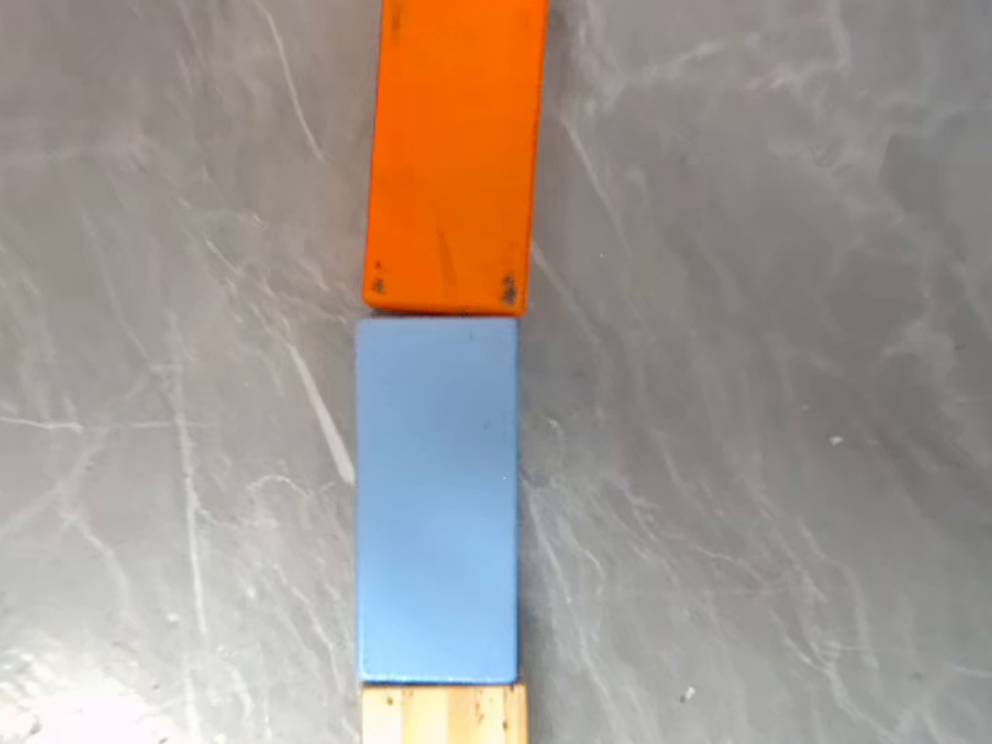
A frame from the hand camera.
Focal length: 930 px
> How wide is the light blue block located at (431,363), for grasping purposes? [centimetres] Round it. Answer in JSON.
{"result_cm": 3}
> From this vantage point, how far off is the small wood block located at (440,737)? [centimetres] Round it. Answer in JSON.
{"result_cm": 16}
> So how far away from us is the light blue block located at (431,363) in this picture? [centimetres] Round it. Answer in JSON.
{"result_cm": 16}
